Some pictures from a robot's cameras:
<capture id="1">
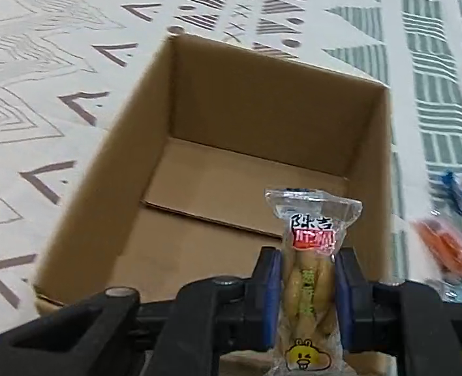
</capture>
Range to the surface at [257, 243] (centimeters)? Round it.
33
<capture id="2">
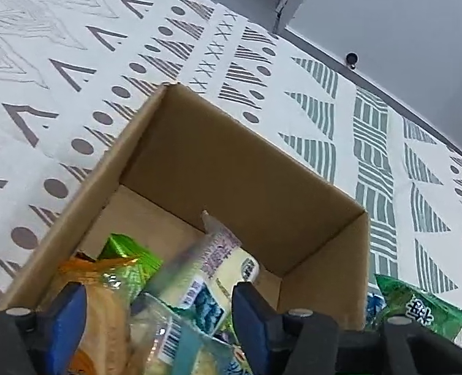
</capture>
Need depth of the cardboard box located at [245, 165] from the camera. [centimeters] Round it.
28
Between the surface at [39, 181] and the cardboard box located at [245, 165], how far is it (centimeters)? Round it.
14
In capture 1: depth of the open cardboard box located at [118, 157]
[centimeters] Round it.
27
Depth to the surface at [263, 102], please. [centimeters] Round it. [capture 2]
48
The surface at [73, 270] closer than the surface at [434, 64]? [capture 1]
Yep.
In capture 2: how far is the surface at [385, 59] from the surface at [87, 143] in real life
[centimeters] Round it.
143
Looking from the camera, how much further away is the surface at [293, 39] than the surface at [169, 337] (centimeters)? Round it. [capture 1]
41
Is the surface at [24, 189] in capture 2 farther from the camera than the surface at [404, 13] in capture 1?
Nope.
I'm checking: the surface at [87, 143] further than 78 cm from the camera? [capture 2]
Nope.
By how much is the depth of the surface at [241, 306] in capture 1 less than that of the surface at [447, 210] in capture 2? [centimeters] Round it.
44
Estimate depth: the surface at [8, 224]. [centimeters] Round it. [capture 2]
26
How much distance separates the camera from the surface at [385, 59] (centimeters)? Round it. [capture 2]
153
